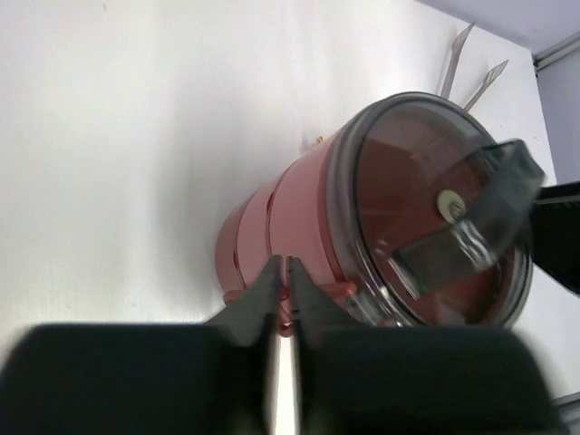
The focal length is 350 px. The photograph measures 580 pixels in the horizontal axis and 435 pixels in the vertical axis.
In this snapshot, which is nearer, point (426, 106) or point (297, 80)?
point (426, 106)

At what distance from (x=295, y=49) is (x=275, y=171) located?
0.608 ft

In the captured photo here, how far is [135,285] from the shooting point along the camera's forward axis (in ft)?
1.111

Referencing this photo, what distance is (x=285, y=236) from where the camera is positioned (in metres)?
0.215

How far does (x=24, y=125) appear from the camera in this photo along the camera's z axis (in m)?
0.325

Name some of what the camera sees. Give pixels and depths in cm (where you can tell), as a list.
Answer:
- lunch box (290, 213): 21.1 cm
- red clip (333, 292)

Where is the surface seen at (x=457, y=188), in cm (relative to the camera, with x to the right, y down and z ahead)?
(10.2, -2.0, 21.6)

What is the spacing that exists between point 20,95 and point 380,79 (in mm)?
460

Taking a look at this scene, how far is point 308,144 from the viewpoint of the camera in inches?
18.17

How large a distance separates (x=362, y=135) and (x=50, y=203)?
29.6 centimetres

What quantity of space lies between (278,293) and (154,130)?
331mm

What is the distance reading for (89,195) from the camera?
1.105 feet

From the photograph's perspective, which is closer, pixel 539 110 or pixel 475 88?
pixel 475 88

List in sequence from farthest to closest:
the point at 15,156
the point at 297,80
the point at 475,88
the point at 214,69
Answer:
1. the point at 475,88
2. the point at 297,80
3. the point at 214,69
4. the point at 15,156

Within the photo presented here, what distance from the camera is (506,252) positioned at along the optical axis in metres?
0.212

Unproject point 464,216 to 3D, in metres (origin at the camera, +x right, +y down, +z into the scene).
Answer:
(0.076, -0.002, 0.155)

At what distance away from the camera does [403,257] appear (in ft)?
0.525

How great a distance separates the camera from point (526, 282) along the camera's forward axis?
21.1 centimetres
